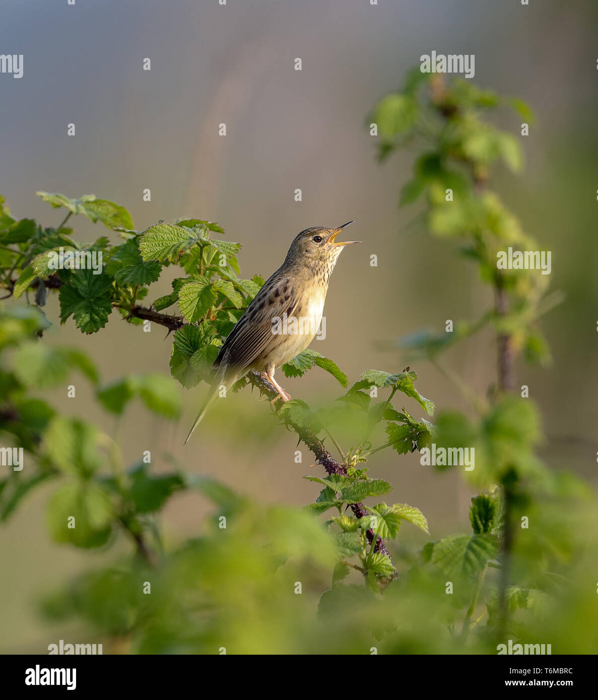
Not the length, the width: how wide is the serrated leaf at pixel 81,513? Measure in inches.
1.2
